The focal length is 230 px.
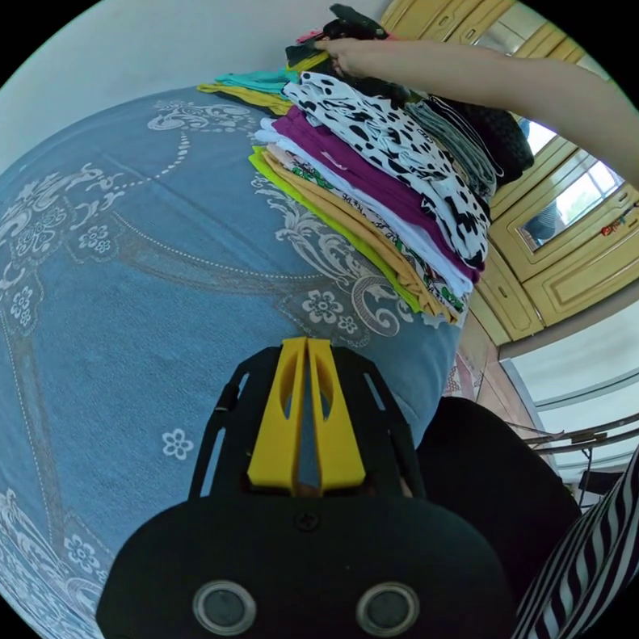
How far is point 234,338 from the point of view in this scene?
0.438 feet

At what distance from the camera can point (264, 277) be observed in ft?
0.528

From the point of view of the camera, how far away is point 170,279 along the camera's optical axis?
0.437ft

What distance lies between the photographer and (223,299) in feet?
0.463

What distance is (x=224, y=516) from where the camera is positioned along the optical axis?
4.0 cm

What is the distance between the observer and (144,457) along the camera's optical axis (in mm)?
84

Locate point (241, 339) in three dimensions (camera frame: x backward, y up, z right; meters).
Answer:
(-0.135, -0.012, -0.048)

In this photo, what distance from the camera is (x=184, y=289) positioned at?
13.4 centimetres

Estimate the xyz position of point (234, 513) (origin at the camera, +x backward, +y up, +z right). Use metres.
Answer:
(-0.041, -0.048, -0.021)

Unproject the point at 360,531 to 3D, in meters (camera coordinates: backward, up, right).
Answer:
(-0.039, -0.050, 0.011)

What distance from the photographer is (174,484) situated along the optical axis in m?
0.085

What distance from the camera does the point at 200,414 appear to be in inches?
4.24
